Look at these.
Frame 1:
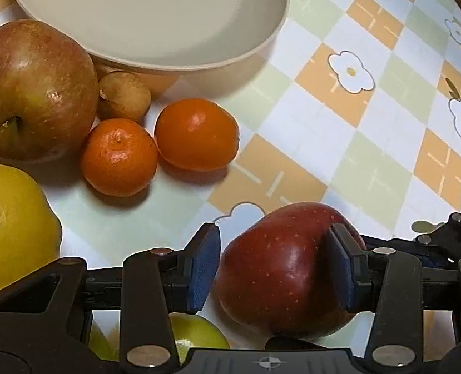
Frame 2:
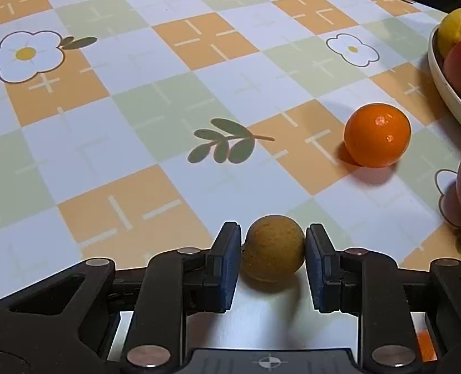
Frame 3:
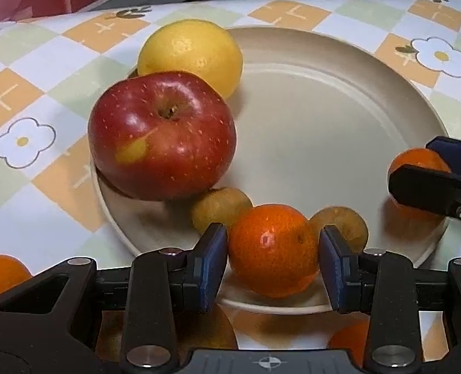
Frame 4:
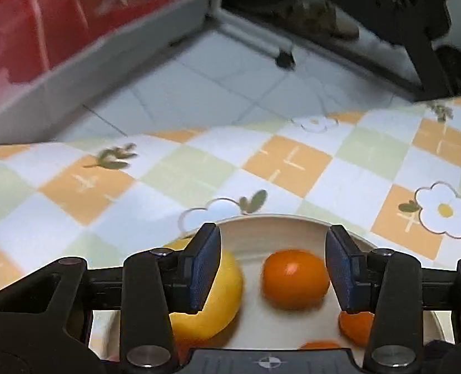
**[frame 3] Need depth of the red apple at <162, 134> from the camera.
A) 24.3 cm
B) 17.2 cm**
B) 17.2 cm

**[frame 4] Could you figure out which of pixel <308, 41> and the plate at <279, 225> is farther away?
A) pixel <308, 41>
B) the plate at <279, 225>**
A) pixel <308, 41>

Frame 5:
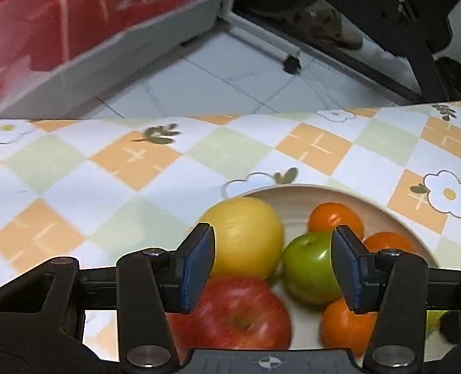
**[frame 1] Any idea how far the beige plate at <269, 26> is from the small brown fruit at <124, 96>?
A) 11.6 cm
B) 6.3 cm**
A) 11.6 cm

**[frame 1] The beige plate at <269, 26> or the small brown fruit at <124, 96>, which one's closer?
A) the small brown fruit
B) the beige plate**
A) the small brown fruit

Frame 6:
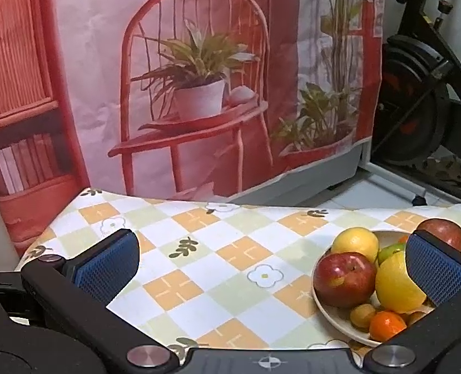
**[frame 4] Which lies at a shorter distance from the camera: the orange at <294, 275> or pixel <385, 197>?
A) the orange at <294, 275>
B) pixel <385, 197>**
A) the orange at <294, 275>

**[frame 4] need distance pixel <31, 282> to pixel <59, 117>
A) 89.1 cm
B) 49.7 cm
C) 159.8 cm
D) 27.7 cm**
A) 89.1 cm

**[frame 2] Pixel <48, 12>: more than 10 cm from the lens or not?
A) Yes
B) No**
A) Yes

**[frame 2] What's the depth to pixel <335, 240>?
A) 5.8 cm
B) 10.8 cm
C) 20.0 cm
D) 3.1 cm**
C) 20.0 cm

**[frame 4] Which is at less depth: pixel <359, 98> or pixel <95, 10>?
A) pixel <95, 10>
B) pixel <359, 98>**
A) pixel <95, 10>

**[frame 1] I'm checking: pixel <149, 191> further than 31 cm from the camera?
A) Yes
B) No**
B) No

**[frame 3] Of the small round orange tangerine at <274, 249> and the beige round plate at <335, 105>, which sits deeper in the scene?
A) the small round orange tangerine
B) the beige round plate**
B) the beige round plate

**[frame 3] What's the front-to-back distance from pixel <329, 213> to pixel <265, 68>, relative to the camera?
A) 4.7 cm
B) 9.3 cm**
B) 9.3 cm

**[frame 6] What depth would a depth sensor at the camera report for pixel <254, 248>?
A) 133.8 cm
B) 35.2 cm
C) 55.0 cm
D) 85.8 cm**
C) 55.0 cm

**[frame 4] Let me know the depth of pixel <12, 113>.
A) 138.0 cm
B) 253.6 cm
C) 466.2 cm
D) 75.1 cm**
D) 75.1 cm

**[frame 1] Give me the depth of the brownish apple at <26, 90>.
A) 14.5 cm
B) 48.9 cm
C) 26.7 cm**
A) 14.5 cm

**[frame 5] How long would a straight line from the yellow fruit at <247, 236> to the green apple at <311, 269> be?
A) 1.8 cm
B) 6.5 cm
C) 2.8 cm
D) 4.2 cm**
D) 4.2 cm

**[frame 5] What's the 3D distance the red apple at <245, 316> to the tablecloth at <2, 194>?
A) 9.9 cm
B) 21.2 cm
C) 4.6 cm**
B) 21.2 cm

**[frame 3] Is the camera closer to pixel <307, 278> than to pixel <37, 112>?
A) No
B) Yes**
B) Yes

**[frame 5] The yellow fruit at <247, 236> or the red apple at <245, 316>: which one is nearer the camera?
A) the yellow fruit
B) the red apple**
B) the red apple

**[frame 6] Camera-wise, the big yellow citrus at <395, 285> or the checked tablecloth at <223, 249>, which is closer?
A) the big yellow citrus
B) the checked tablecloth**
A) the big yellow citrus

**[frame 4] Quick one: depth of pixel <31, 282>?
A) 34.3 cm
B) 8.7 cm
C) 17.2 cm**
B) 8.7 cm

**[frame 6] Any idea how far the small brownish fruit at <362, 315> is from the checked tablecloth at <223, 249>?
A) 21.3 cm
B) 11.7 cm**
A) 21.3 cm

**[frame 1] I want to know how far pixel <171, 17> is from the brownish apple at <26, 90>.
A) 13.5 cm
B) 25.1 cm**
A) 13.5 cm

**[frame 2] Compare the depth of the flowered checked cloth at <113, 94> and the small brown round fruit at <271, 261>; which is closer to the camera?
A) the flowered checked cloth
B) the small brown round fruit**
B) the small brown round fruit

